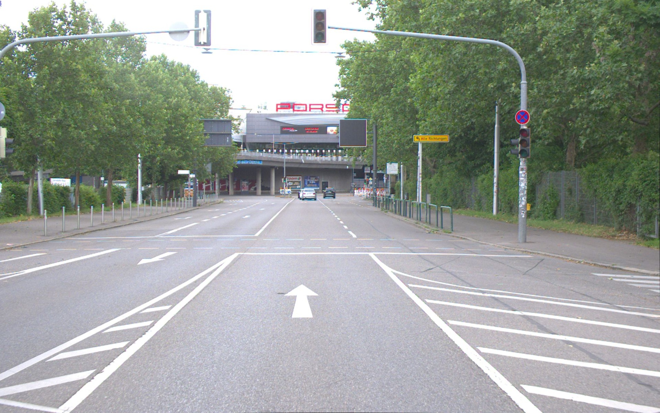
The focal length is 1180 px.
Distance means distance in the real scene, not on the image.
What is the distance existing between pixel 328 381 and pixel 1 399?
100 inches

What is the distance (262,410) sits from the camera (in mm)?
8241

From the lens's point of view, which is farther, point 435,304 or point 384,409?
point 435,304

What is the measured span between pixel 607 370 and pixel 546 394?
5.04ft

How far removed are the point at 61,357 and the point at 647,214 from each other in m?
28.1

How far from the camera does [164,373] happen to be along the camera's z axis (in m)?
9.89

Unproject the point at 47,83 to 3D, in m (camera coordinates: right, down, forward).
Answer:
(-12.62, -5.29, 52.98)

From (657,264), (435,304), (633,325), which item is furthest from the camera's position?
(657,264)

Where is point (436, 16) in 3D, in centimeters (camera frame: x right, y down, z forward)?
(374, -638, 4074)

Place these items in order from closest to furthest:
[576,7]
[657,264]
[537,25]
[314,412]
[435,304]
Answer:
[314,412] < [435,304] < [657,264] < [537,25] < [576,7]

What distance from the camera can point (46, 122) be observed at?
173ft

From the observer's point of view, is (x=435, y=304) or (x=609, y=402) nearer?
(x=609, y=402)

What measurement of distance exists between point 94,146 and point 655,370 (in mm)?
47393

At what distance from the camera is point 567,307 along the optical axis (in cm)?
1601

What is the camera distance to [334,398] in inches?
345

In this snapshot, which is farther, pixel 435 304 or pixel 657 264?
pixel 657 264

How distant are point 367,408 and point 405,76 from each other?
215 feet

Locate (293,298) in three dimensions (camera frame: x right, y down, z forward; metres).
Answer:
(-0.50, 1.37, 16.97)

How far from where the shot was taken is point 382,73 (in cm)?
7247

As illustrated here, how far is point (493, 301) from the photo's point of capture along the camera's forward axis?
1667cm

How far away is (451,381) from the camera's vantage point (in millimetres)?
9550

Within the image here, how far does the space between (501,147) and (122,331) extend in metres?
52.6

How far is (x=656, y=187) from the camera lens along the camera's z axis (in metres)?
34.6
